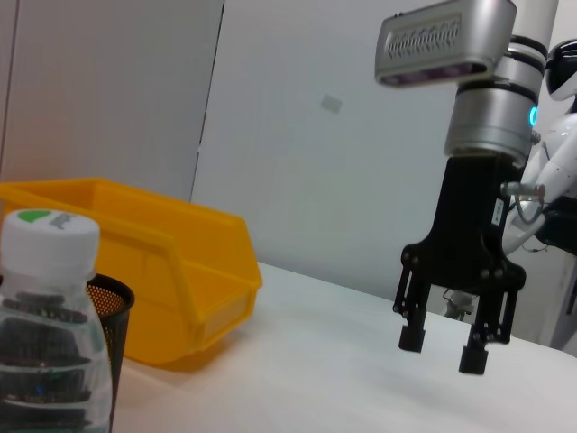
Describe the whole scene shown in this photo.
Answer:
A robot arm with a black two-fingered gripper hangs over a white table on the right. On the left are a clear plastic bottle with a white cap, a black mesh container and a yellow plastic bin. Plain pale panels stand behind them.
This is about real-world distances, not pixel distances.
how far apart pixel (x=132, y=401) and pixel (x=444, y=118)
Answer:
58.1 cm.
In terms of distance to the camera, which is greater: pixel (x=444, y=118) or the bottle at (x=50, y=344)?
Answer:
Pixel (x=444, y=118).
Now find how far the bottle at (x=50, y=344) is from the point at (x=135, y=271).
Answer:
25.9 cm.
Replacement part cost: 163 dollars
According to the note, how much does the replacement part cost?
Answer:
The replacement part costs 163 dollars.
What's the range from the camera to the point at (x=135, y=271)?
Answer:
45.1 cm.
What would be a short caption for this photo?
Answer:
Robot gripper above a white tabletop
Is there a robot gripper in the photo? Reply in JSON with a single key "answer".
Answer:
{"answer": "yes"}
